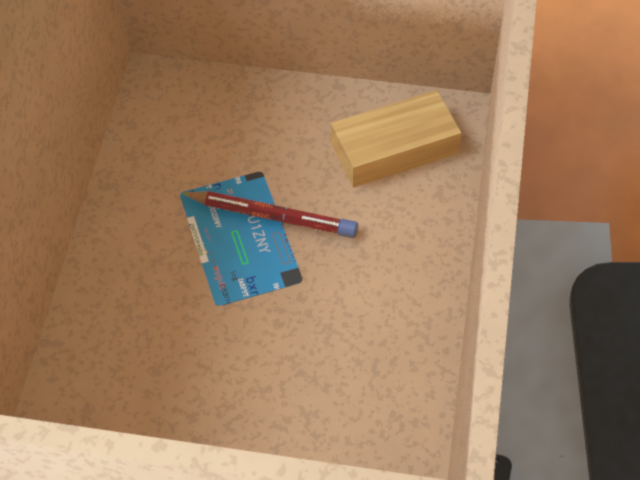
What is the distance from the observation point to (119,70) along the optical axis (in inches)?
31.94

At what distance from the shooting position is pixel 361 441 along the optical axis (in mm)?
678

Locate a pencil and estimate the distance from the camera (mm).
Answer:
(276, 213), 750 mm

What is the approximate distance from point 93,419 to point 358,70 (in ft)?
0.943

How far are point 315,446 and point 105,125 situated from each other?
0.258 metres

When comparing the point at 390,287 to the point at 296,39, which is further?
the point at 296,39

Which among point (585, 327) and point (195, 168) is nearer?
point (585, 327)

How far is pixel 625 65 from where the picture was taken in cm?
82.8

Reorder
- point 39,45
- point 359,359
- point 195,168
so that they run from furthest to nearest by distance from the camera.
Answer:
1. point 195,168
2. point 359,359
3. point 39,45

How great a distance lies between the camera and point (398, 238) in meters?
0.750

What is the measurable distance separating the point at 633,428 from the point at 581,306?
0.079 meters

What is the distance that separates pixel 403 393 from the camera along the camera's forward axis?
694mm

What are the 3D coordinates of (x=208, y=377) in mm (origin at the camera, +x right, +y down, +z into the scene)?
(-63, 78, 701)

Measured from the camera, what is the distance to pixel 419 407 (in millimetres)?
689

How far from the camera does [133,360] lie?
70.7 cm

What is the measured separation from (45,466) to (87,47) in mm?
341

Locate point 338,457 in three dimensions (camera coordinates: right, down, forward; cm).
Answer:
(1.0, 11.8, 67.4)

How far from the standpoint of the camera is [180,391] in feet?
2.285
